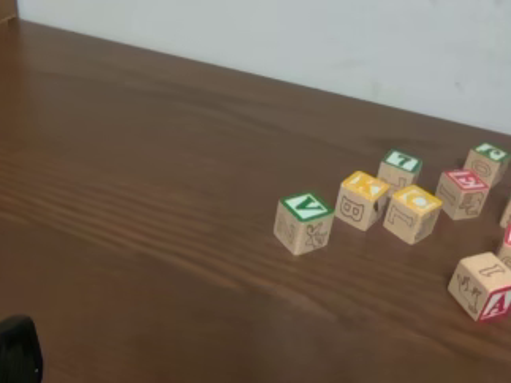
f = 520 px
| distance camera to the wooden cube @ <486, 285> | 32cm |
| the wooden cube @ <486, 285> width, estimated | 4cm |
